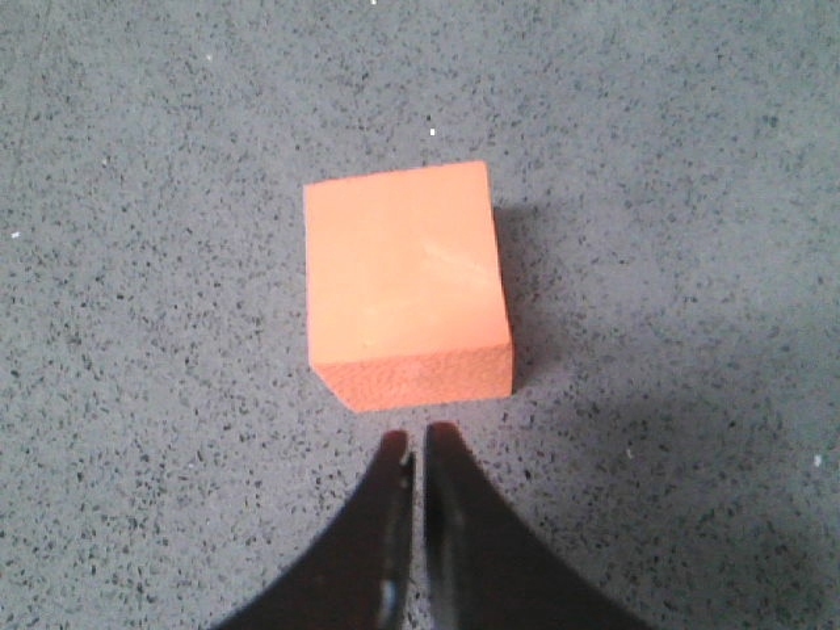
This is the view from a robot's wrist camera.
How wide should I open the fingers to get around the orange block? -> Approx. 5.7 cm.
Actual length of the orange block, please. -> Approx. 8.2 cm.
